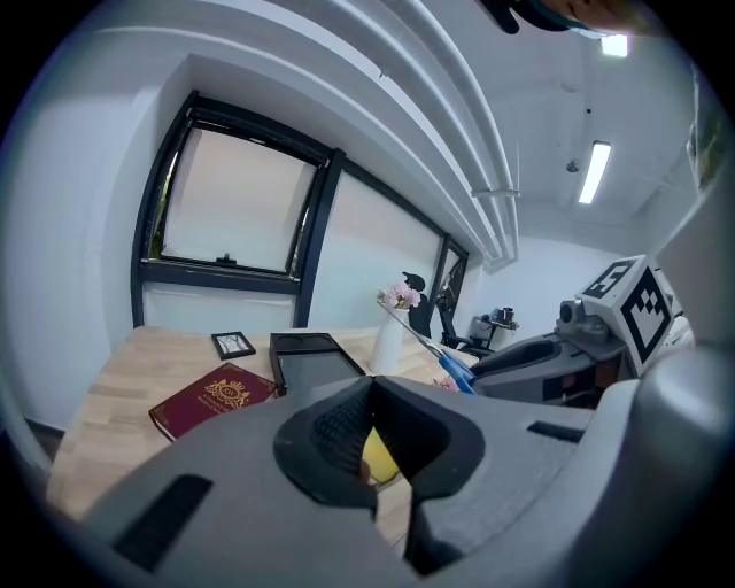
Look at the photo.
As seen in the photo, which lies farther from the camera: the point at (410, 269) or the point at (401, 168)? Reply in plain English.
That's the point at (410, 269).
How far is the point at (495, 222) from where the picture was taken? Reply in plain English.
Around 1.70 m.
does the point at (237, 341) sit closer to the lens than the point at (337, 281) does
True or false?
True
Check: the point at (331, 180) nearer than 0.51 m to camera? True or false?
False
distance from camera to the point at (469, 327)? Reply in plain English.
I'd estimate 2.96 m.
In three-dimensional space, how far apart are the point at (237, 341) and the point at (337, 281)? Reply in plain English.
About 0.81 m, straight-line.
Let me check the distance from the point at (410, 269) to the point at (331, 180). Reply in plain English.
I get 1.16 m.
